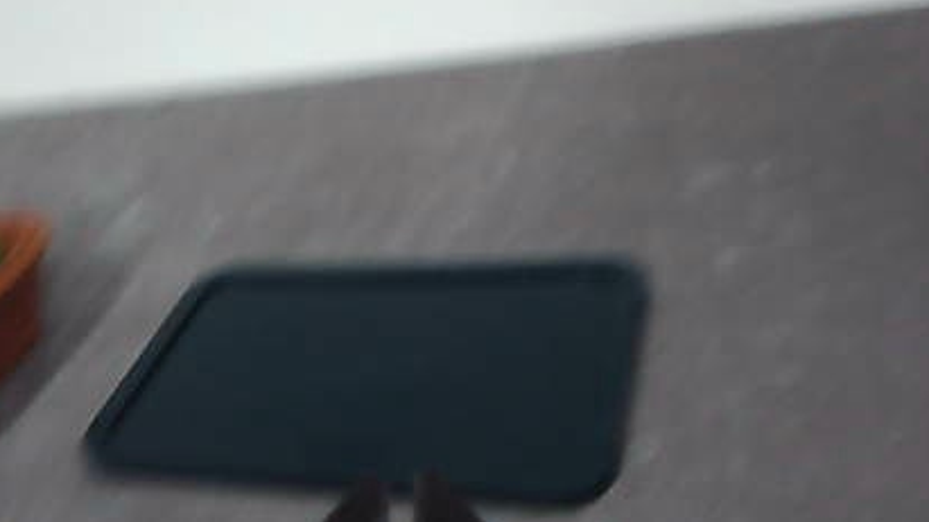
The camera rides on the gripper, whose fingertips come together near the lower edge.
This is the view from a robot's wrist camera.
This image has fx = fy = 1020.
<question>How far are the pincers' tips from the dark tray at pixel <380, 376> in inches? Reply in plain English.</question>
<answer>Roughly 14.8 inches.</answer>
